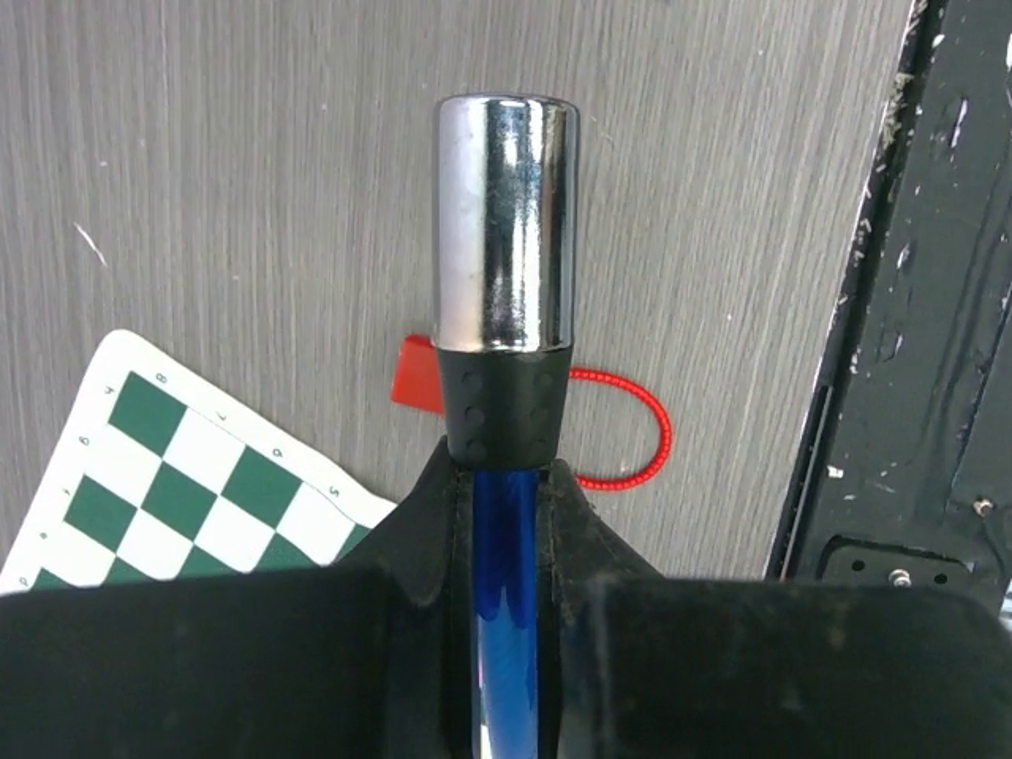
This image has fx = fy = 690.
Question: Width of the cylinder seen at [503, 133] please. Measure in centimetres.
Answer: ~2.2 cm

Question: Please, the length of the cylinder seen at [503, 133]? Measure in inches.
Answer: ~1.5 in

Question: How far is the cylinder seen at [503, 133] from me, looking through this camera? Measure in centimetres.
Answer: ~10.1 cm

